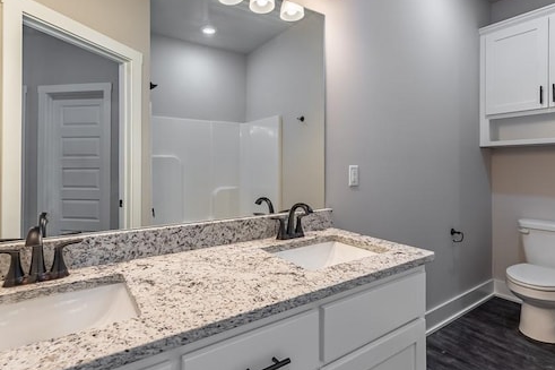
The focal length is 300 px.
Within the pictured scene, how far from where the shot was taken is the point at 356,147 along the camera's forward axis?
1753mm

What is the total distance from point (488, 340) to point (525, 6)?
2.60 m

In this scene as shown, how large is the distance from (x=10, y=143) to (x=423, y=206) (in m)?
2.23

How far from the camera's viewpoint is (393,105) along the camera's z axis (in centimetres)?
193

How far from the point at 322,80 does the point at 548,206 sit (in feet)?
7.22

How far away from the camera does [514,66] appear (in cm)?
239

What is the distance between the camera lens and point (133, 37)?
3.48 ft

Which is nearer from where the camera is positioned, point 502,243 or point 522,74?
point 522,74

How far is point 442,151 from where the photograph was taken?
226 centimetres

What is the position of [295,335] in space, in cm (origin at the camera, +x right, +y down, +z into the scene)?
(4, 39, 79)

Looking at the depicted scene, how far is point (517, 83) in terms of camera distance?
7.84ft

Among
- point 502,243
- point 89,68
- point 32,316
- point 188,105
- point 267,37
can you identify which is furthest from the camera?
point 502,243

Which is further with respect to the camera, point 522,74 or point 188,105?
point 522,74

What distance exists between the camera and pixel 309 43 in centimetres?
157

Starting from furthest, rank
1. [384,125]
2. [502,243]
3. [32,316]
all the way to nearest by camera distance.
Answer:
[502,243]
[384,125]
[32,316]

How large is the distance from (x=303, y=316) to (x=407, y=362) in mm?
551

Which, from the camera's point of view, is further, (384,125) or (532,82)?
(532,82)

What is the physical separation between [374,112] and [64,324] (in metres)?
1.76

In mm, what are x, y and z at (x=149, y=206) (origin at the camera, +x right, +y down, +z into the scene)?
(-498, 81, 1115)

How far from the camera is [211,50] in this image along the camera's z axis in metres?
1.27

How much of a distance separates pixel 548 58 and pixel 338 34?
168 centimetres

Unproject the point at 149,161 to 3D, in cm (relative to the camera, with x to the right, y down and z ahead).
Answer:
(-50, -9, 112)

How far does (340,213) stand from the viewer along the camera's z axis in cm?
170
